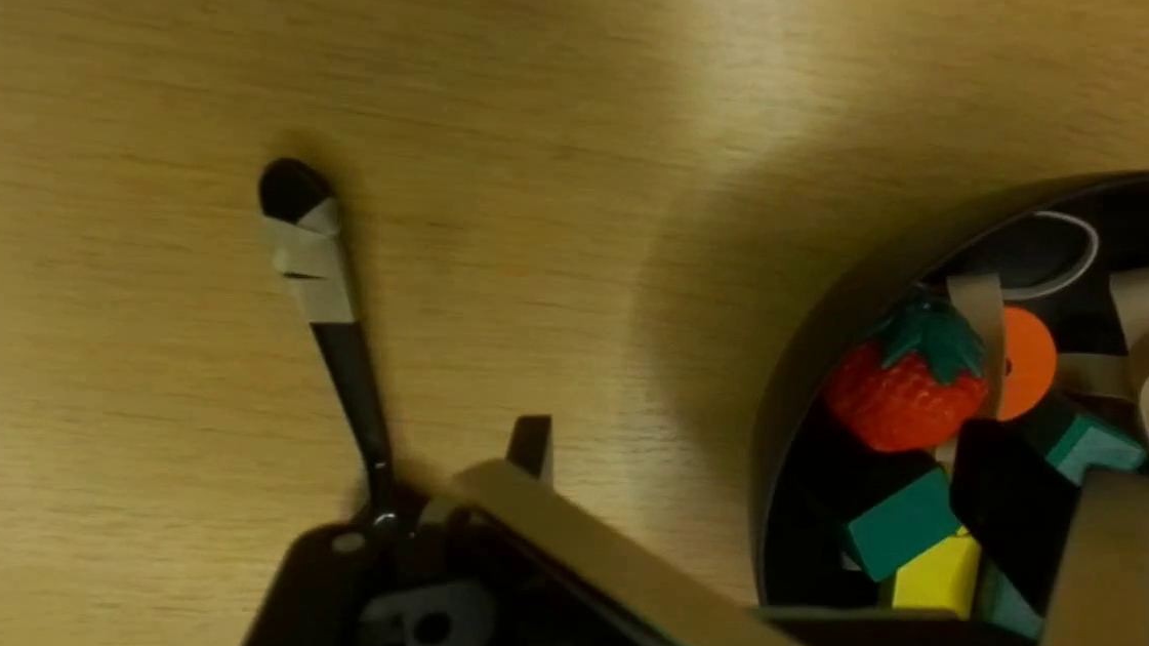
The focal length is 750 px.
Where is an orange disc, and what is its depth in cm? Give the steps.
Location: (1030, 365)
Edge pixels: (1027, 411), (1032, 313)
Span in the image = sqrt((1032 - 1027)^2 + (411 - 313)^2) = 98 px
Physical span ≈ 3.1 cm
Distance from the camera = focal length * physical span / span in the image = 750 * 3.1 / 98 = 23.7 cm
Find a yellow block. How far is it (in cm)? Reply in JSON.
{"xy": [936, 575], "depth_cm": 24.5}
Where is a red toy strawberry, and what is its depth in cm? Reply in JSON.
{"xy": [909, 402], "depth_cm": 19.9}
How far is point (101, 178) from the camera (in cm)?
19.4
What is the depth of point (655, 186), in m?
0.21
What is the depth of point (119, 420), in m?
0.22
